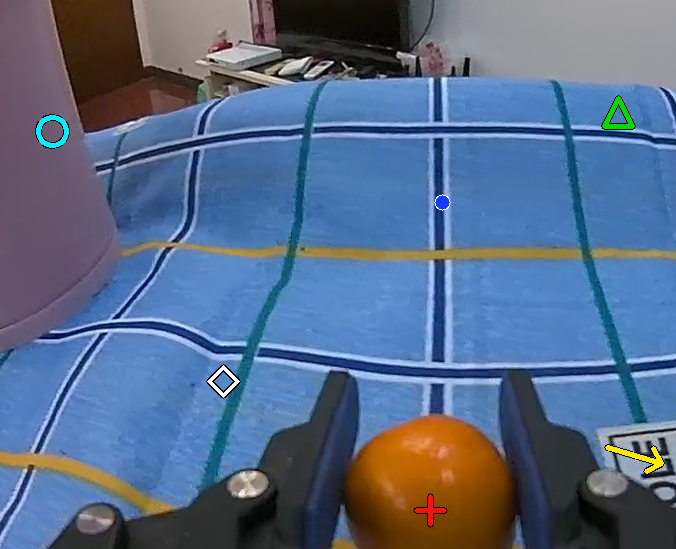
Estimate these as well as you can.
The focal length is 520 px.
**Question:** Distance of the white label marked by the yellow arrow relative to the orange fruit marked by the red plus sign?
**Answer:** 11.9 centimeters

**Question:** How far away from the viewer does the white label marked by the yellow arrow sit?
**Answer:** 14.8 centimeters

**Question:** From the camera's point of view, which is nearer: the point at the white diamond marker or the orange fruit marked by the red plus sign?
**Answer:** the orange fruit marked by the red plus sign

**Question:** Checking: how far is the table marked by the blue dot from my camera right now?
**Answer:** 27.7 centimeters

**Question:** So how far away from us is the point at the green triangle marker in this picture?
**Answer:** 27.5 centimeters

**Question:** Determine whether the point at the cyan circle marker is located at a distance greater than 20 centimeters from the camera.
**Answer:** yes

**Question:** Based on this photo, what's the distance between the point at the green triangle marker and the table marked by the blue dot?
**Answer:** 13.0 centimeters

